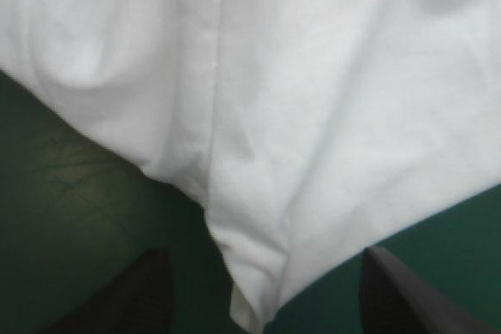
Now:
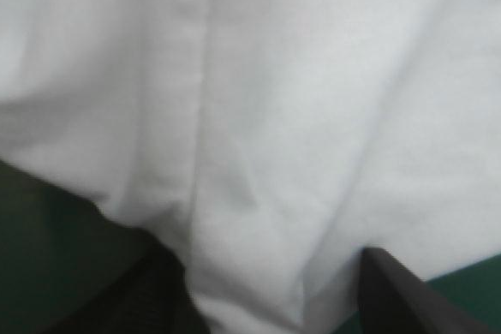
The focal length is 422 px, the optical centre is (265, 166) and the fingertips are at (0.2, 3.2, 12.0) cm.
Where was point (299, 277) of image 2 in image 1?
[286, 211]
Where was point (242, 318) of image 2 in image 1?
[246, 242]
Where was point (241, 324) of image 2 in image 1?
[245, 246]
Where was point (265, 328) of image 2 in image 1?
[262, 249]
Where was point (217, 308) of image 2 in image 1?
[227, 235]
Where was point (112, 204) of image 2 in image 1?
[153, 165]
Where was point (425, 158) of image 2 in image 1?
[381, 133]
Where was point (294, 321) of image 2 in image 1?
[283, 245]
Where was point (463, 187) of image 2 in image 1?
[412, 156]
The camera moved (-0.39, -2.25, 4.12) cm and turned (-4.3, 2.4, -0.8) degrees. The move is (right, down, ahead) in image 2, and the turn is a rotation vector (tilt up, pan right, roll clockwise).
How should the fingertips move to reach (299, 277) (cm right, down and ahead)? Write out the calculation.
Match in image 1: (286, 211)
Lens distortion: small
Corrected for the turn = (286, 211) rotated by (4.3, -2.4, 0.8) degrees = (268, 179)
Disparity in y = 179 - 277 = -98 px
Pixels from centre = 179 - 166 = 13 px
Depth = (focal length · move down - pixels from centre · move ahead) / disparity = (422 · (-2.25) - 13 · 4.12) / (-98) = (-949.5 - 53.56) / (-98) = -1003.06 / (-98) = 10.2 cm
Right of the camera = (x - centre x) · depth / focal length = (299 - 265) · 10.2 / 422 = 0.8 cm
Down from the camera = (y - centre y) · depth / focal length = (277 - 166) · 10.2 / 422 = 2.7 cm
From the fingertips = (right, down, depth) - fingertips = (0.8, 2.7, 10.2) - (0.2, 3.2, 12.0) = (0.6, -0.5, -1.8) cm
Is that point where the fingertips would close? maybe
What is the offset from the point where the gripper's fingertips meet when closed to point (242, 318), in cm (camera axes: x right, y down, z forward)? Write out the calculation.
Match in image 1: (246, 242)
Lens distortion: small
Corrected for the turn = (246, 242) rotated by (4.3, -2.4, 0.8) degrees = (228, 209)
Disparity in y = 209 - 318 = -109 px
Pixels from centre = 209 - 166 = 43 px
Depth = (focal length · move down - pixels from centre · move ahead) / disparity = (422 · (-2.25) - 43 · 4.12) / (-109) = (-949.5 - 177.16) / (-109) = -1126.66 / (-109) = 10.3 cm
Right of the camera = (x - centre x) · depth / focal length = (242 - 265) · 10.3 / 422 = -0.6 cm
Down from the camera = (y - centre y) · depth / focal length = (318 - 166) · 10.3 / 422 = 3.7 cm
From the fingertips = (right, down, depth) - fingertips = (-0.6, 3.7, 10.3) - (0.2, 3.2, 12.0) = (-0.8, 0.5, -1.7) cm
Is that point where the fingertips would close? yes
